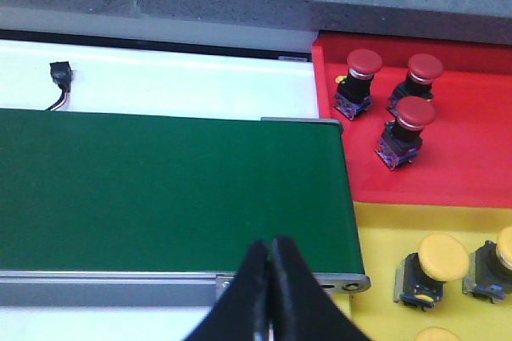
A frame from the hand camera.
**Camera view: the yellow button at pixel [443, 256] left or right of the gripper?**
Right.

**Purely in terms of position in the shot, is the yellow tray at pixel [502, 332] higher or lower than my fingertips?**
Lower.

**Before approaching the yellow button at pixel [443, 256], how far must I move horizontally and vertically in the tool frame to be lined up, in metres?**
Right by 0.125 m; down by 0.107 m.

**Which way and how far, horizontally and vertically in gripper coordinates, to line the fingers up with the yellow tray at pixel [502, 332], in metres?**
Right by 0.193 m; down by 0.193 m.

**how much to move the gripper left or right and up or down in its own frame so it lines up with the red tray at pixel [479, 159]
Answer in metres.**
Right by 0.231 m; down by 0.097 m.

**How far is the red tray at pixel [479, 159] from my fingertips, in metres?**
0.427 m.

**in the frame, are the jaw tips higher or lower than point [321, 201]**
Lower.

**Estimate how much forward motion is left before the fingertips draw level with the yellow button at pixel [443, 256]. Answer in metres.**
0.168 m.

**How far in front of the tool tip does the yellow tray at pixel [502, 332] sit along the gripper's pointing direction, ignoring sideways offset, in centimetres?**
18.5 cm.

